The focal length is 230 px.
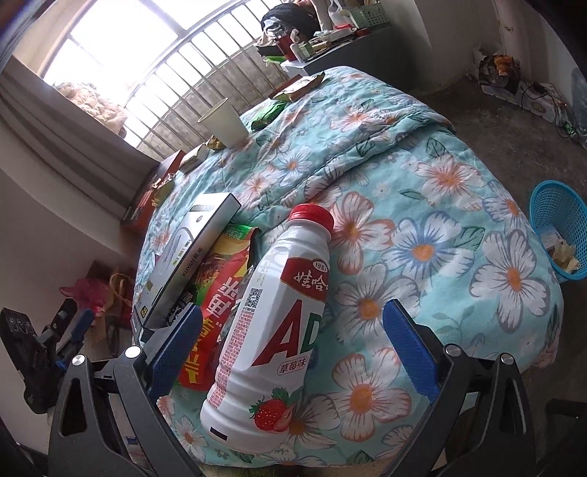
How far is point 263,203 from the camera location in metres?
0.273

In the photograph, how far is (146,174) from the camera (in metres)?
1.270

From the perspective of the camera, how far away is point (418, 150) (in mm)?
193

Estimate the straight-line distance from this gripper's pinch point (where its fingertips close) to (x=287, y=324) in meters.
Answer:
0.019

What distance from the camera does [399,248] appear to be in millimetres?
167

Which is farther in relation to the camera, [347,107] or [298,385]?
[347,107]

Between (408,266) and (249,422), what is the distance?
0.157 m

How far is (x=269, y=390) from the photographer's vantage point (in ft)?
0.387

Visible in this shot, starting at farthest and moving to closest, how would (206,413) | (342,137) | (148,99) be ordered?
(148,99), (342,137), (206,413)

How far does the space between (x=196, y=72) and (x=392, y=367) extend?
2449 millimetres

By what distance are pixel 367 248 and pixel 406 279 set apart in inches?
1.75

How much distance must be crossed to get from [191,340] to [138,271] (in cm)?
42.7

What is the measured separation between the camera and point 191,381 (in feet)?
0.603

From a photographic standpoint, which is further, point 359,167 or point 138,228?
point 138,228

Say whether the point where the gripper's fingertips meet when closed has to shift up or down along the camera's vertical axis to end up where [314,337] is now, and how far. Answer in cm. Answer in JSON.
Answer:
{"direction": "down", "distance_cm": 2.8}

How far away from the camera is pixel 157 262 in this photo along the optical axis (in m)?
0.263

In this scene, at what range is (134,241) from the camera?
1247mm

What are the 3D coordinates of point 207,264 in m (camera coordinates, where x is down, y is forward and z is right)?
(0.024, 0.239, -0.093)

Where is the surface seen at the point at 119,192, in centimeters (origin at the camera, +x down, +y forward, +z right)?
(-33.5, 116.1, -115.3)

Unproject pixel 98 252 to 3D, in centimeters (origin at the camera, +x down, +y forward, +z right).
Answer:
(5.8, 100.9, -118.7)

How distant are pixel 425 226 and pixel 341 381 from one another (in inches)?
5.42

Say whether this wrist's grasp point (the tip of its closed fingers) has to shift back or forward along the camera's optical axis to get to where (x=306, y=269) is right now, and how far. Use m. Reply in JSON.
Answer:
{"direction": "forward", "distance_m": 0.029}

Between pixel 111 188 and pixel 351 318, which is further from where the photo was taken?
pixel 111 188

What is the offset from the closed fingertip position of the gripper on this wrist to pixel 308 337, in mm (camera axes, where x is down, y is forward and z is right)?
(26, 12, 10)

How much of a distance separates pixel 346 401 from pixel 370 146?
23.9 centimetres

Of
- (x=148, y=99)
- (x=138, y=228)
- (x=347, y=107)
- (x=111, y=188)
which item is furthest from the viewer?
(x=148, y=99)

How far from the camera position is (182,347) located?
87 millimetres
